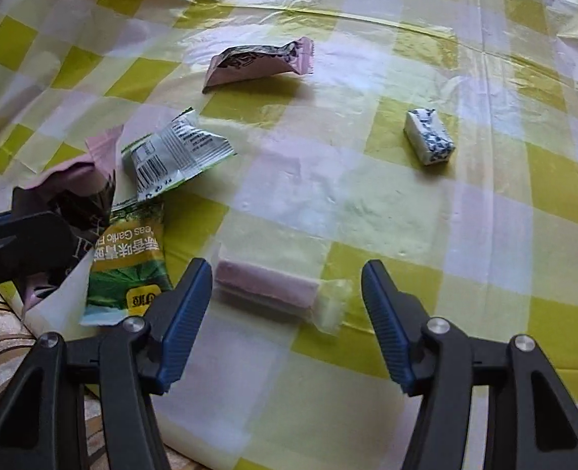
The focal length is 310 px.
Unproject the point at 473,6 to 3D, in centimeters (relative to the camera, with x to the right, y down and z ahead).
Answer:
(19.0, -21.9, 20.8)

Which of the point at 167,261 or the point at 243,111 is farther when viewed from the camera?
the point at 243,111

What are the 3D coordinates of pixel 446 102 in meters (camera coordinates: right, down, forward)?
(0.111, -0.089, 0.183)

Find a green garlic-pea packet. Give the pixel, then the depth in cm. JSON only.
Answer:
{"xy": [129, 270], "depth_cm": 13.6}

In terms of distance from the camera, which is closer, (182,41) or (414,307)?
(414,307)

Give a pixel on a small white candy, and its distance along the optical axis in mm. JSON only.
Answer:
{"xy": [430, 136], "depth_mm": 153}

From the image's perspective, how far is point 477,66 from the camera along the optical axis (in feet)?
0.636

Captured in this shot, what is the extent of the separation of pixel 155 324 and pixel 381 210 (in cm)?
11.8

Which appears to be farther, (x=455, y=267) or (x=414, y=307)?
(x=455, y=267)

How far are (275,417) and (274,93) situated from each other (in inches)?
7.52

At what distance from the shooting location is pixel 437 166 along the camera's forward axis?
6.36 inches

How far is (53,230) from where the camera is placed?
0.078m

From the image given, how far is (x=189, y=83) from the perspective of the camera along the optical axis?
210 millimetres

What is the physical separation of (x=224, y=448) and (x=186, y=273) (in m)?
0.082

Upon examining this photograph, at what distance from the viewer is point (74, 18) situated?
0.742 ft

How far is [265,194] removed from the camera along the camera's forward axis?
164mm

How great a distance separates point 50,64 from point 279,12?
0.266m

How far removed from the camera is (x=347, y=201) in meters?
0.158

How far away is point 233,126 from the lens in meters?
0.186
